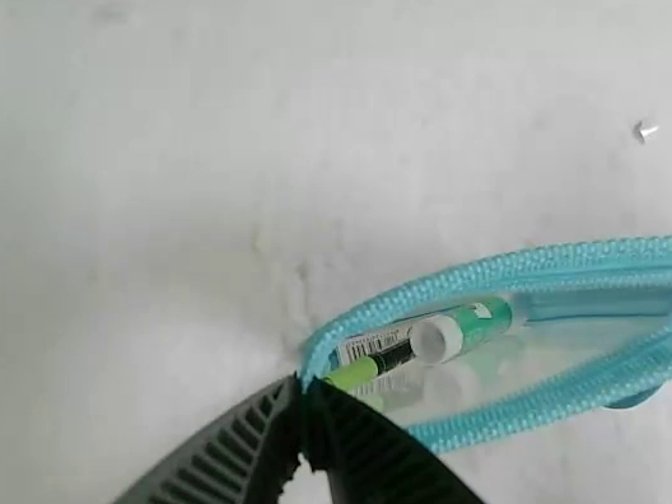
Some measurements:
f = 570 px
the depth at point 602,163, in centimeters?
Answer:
Around 34.5 centimeters.
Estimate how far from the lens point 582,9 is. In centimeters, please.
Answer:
Around 37.2 centimeters.
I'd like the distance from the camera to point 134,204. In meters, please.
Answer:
Around 0.346 meters.
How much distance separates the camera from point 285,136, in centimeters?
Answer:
Around 35.5 centimeters.
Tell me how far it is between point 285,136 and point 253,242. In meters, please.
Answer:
Around 0.069 meters.
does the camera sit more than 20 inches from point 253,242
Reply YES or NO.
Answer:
NO.
